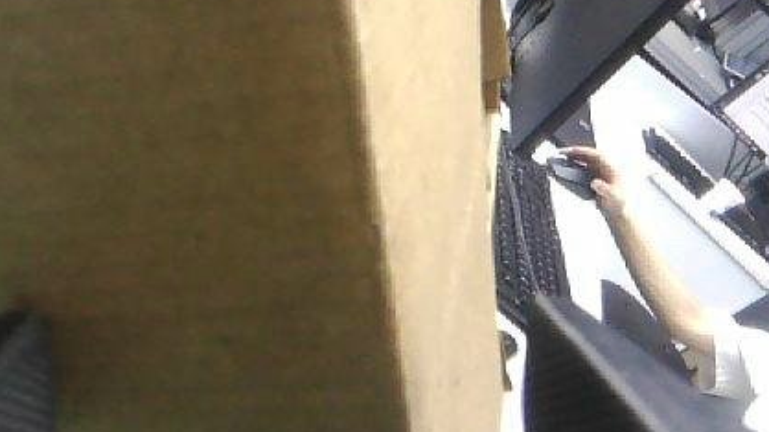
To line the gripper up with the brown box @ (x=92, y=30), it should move 1 inch to the left and 2 inches up.
